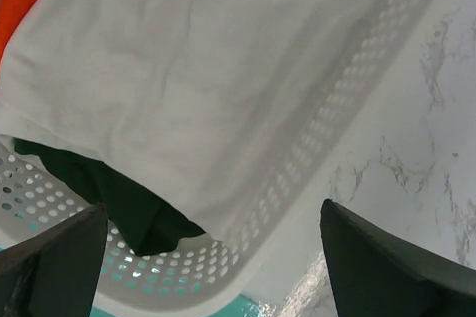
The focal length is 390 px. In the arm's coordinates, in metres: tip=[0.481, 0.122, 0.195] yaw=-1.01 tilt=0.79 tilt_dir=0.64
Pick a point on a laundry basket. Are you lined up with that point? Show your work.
Laundry basket: at (9, 198)
Going straight down, the gripper lands at: (230, 169)
Error right in the picture ≈ -0.160 m
Error up in the picture ≈ -0.019 m
Picture right, in the arm's axes = (cos(yaw), sin(yaw)) = (cos(-1.01), sin(-1.01)) = (0.532, -0.847)
Picture up, in the arm's axes = (-sin(yaw), cos(yaw)) = (0.847, 0.532)
Move = error right × picture right + error up × picture up = -0.160 × (0.532, -0.847) + (-0.019) × (0.847, 0.532) = (-0.101, 0.125) m
Target = tip + move = (0.481, 0.122) + (-0.101, 0.125) = (0.380, 0.247) m
Distance to move = √((-0.101)² + 0.125²) = 0.161 m
Lined up (within 0.02 m)? 0.161 ≥ 0.02, so no
